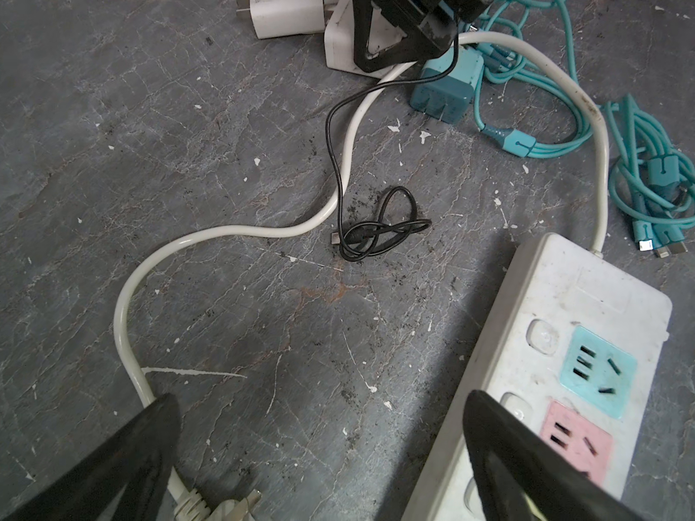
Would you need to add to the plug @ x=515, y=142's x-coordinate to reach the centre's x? No.
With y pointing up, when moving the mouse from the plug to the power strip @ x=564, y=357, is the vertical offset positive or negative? Negative.
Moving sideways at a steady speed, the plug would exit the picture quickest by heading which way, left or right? Right.
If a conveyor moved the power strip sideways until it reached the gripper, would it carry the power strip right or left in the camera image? Left.
